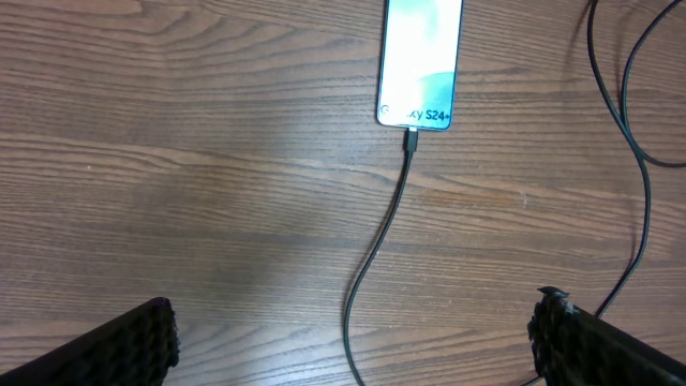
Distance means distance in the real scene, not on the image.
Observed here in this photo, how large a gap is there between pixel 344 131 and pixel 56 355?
292mm

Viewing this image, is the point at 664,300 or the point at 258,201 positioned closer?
the point at 258,201

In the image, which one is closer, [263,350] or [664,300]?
[263,350]

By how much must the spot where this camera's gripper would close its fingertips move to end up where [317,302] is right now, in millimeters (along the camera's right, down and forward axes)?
(-25, 74, 249)

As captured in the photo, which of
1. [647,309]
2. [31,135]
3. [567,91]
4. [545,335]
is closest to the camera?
[545,335]

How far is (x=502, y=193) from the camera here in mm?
368

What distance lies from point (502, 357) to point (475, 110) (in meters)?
0.273

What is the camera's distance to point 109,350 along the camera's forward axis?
0.066m

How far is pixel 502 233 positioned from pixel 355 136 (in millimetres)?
189

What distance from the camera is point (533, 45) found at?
1.181 feet

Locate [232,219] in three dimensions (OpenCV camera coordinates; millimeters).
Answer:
(-104, 24, 324)

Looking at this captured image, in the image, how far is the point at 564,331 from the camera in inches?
3.18

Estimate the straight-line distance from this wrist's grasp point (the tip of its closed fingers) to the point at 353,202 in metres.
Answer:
0.248

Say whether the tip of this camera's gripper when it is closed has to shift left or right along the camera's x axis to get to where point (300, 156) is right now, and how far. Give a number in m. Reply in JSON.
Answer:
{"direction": "left", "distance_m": 0.040}

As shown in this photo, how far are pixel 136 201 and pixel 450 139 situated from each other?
0.302m

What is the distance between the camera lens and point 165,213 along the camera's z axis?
1.028 feet

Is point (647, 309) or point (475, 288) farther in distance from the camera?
point (647, 309)

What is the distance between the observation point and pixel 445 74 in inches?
13.27

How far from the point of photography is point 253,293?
0.333 metres

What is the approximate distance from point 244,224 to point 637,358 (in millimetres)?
301

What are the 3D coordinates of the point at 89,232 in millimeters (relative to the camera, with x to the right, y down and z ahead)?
(-224, 34, 304)

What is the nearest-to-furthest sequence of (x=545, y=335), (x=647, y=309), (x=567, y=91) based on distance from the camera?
(x=545, y=335)
(x=567, y=91)
(x=647, y=309)

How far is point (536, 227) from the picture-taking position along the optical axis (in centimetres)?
37.9

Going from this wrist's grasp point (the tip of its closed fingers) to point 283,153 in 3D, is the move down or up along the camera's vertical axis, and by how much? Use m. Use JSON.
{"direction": "up", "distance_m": 0.071}

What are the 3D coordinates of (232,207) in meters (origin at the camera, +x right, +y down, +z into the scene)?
(-0.104, 0.013, 0.323)

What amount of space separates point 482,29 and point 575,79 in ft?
0.390

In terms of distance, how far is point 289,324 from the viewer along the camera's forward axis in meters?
0.342
